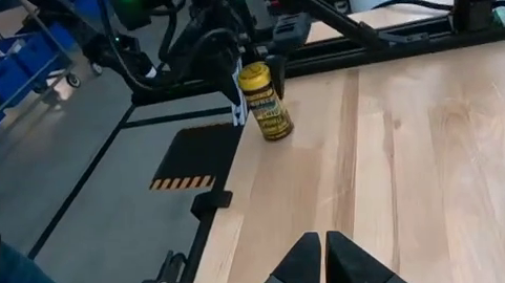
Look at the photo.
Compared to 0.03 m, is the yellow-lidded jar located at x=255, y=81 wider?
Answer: yes
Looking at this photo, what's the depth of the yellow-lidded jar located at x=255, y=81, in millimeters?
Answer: 432 mm
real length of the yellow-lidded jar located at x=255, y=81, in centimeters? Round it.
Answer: 11 cm
